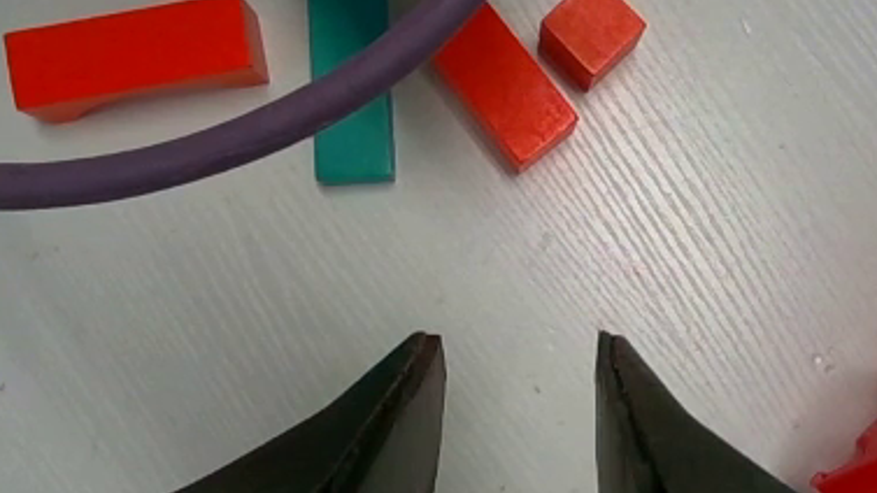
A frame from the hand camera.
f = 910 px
> To push the small red cube at (589, 31) off the farther of the photo's left and right edges, which side of it do I poke, right or left?
right
> Going straight to the small red cube at (589, 31) from the red block at (73, 68), does the wrist move toward the image's right or left side?
right
> Pushing the red block at (73, 68) leftward: does that bring it nearer the image centre?
no
